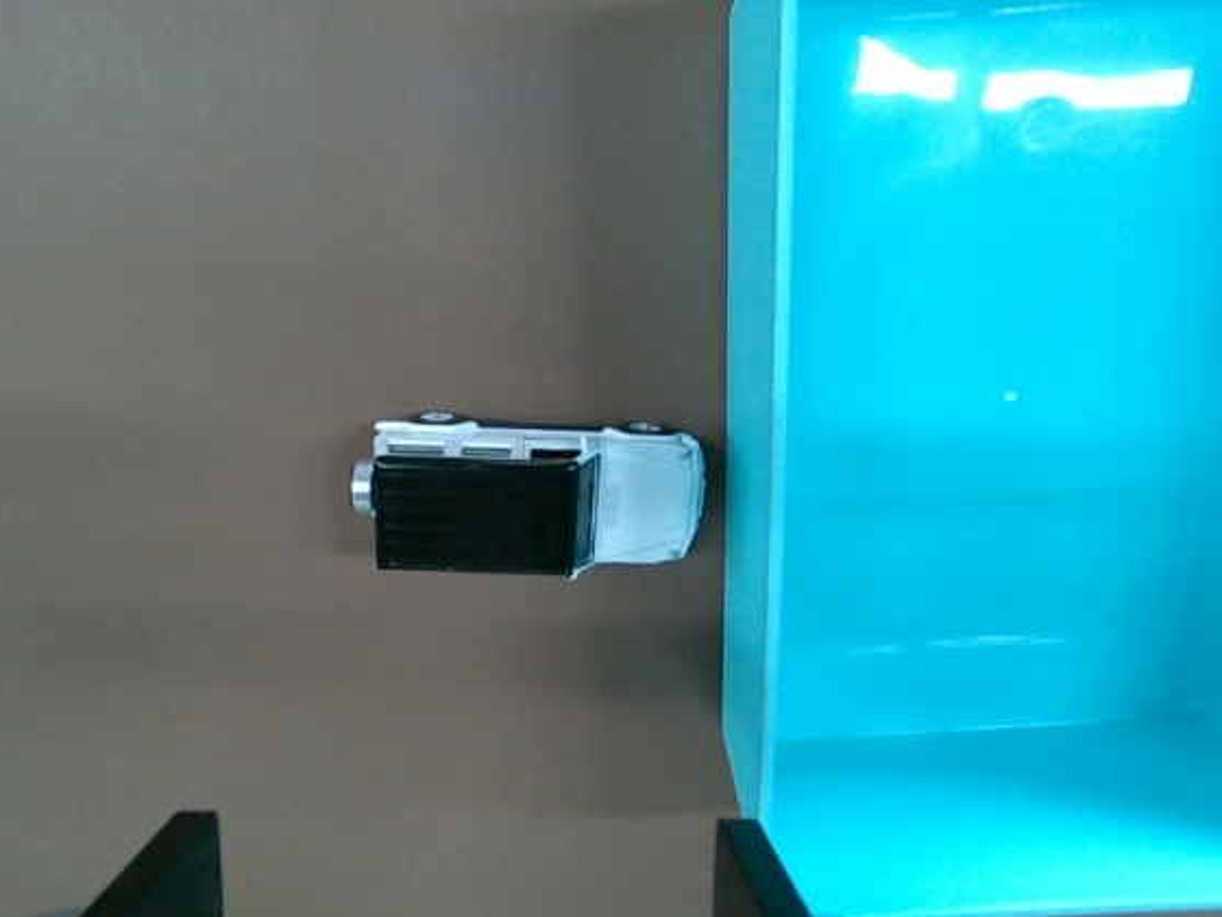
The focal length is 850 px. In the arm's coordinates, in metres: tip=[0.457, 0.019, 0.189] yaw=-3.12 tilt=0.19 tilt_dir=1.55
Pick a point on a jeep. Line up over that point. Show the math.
Jeep: pixel (530, 497)
Spot straight below the gripper: (498, 568)
Gap right in the image ≈ 0.013 m
Gap up in the image ≈ 0.026 m
Image right, in the arm's axes = (cos(yaw), sin(yaw)) = (cos(-3.12), sin(-3.12)) = (-1.000, -0.022)
Image up, in the arm's axes = (-sin(yaw), cos(yaw)) = (0.022, -1.000)
Move = gap right × image right + gap up × image up = 0.013 × (-1.000, -0.022) + 0.026 × (0.022, -1.000) = (-0.012, -0.026) m
Goal = tip + move = (0.457, 0.019) + (-0.012, -0.026) = (0.445, -0.007) m
Length of the move = √((-0.012)² + (-0.026)²) = 0.029 m
Lined up before moving (within 0.02 m)? 0.029 ≥ 0.02, so no
